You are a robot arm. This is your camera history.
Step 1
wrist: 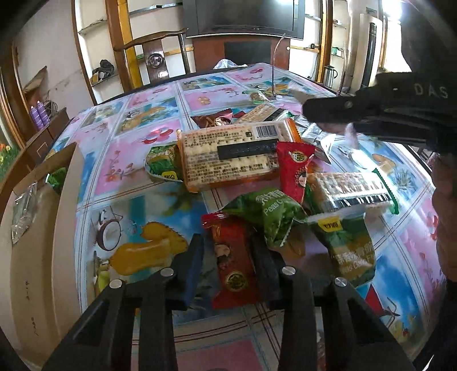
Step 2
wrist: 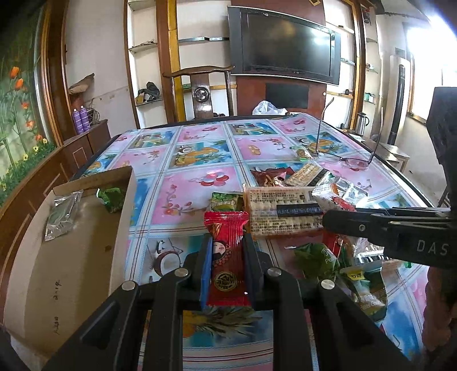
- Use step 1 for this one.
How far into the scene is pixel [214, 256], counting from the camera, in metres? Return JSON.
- {"estimate_m": 0.123}
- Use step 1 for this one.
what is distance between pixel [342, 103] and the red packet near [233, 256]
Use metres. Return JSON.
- {"estimate_m": 0.124}
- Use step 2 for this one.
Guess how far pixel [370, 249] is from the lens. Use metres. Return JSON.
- {"estimate_m": 0.136}
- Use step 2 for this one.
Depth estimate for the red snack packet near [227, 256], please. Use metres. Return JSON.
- {"estimate_m": 0.106}
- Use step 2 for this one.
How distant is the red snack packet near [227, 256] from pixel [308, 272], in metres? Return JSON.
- {"estimate_m": 0.086}
